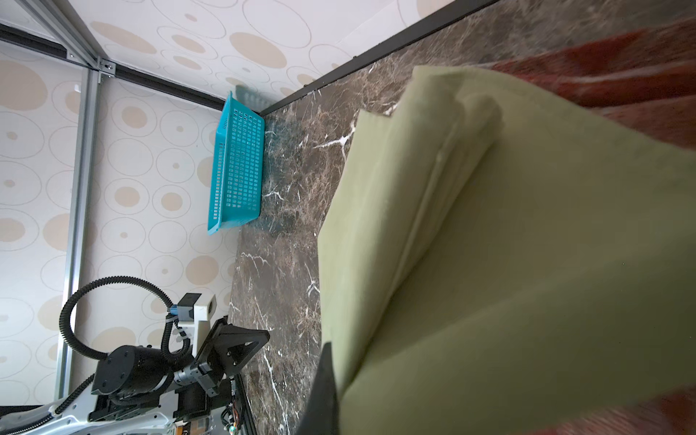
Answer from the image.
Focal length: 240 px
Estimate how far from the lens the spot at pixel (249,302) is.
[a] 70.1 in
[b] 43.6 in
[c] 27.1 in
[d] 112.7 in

c

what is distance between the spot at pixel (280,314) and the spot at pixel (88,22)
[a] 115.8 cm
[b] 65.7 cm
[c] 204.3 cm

b

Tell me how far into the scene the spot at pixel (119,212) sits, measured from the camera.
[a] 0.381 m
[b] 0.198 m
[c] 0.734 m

c

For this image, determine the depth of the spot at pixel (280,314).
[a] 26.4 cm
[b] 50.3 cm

b

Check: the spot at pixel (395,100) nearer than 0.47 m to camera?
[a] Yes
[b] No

a

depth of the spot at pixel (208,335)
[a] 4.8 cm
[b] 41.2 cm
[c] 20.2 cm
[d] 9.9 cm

b

